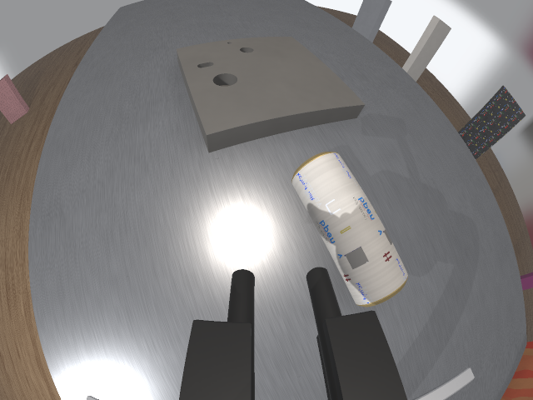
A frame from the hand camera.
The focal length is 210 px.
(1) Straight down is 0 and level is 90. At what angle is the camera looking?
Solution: 26 deg
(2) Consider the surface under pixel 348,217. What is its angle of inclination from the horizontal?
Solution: 29 deg
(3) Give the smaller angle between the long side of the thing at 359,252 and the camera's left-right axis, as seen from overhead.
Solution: 64 deg
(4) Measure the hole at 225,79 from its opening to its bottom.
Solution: 19 millimetres
